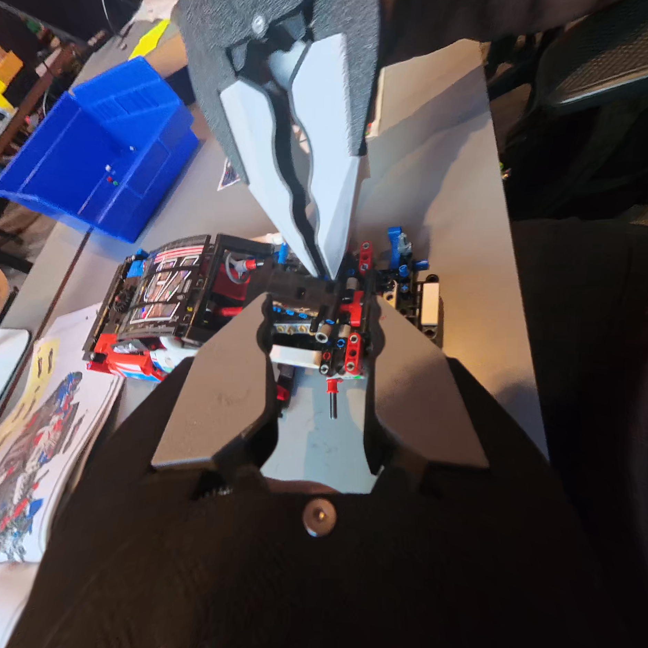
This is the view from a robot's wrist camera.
Which sits further from the lens, the point at (x=33, y=46) or the point at (x=571, y=76)? Answer: the point at (x=33, y=46)
Is the point at (x=338, y=19) nearer to the camera than the point at (x=591, y=481), or the other way round? Answer: the point at (x=338, y=19)
Identify the one closer to the camera: the point at (x=147, y=53) or the point at (x=6, y=416). Answer: the point at (x=6, y=416)
